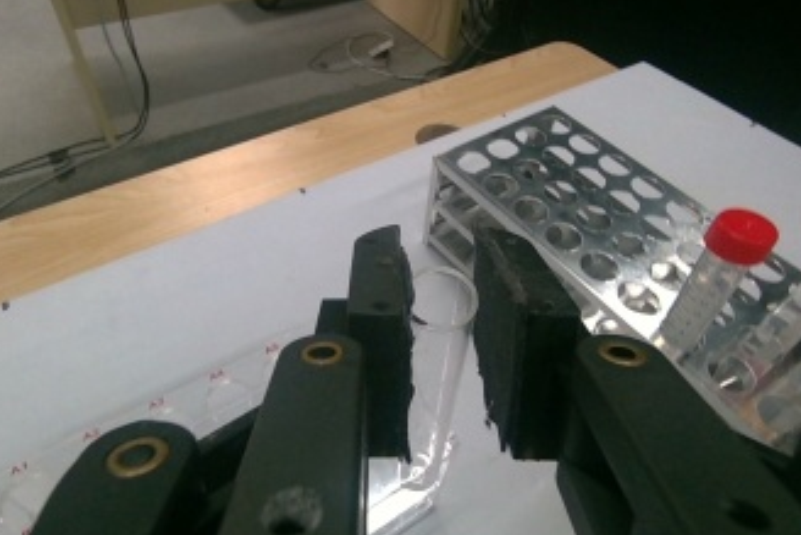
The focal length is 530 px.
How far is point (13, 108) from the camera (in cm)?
165.6
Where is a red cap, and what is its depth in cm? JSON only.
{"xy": [741, 238], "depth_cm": 18.6}
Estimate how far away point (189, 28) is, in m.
2.036
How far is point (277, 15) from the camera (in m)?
2.143
